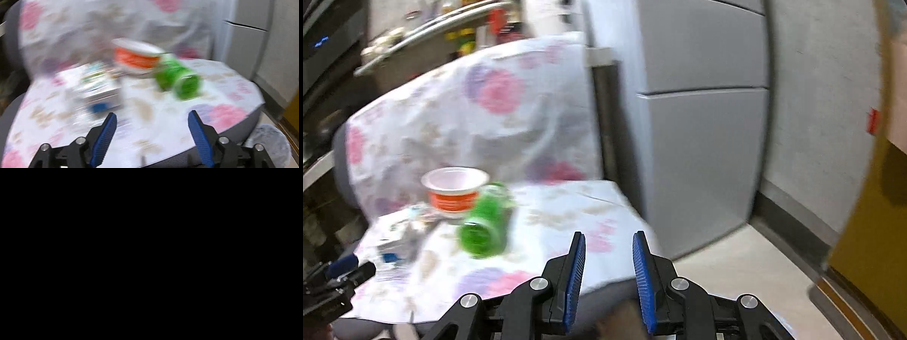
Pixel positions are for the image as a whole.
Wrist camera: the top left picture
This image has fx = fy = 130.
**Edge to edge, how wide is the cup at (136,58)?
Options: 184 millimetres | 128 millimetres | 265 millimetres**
128 millimetres

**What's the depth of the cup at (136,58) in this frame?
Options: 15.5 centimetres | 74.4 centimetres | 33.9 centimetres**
33.9 centimetres

